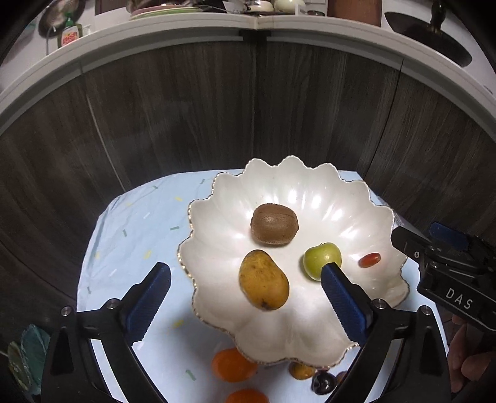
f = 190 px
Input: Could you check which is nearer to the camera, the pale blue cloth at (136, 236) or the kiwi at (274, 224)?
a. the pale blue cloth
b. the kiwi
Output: b
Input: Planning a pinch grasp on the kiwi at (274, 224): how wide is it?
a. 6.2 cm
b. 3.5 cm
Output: a
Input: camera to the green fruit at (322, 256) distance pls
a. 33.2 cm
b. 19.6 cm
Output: b
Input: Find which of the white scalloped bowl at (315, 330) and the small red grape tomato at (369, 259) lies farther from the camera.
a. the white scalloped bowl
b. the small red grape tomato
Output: b
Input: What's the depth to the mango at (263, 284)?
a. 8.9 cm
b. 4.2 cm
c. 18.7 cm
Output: c
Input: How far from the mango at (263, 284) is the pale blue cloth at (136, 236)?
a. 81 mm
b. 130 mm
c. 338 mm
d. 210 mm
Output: d
